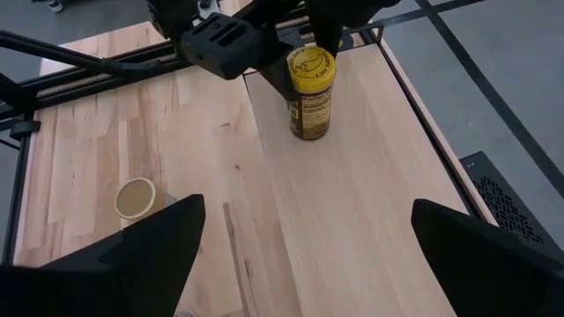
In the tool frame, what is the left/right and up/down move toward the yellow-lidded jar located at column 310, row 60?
1.5 centimetres to the right / 5.1 centimetres up
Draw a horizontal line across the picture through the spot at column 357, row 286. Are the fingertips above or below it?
above
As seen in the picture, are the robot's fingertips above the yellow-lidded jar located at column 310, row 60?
no
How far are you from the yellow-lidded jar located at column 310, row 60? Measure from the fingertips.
19.4 centimetres
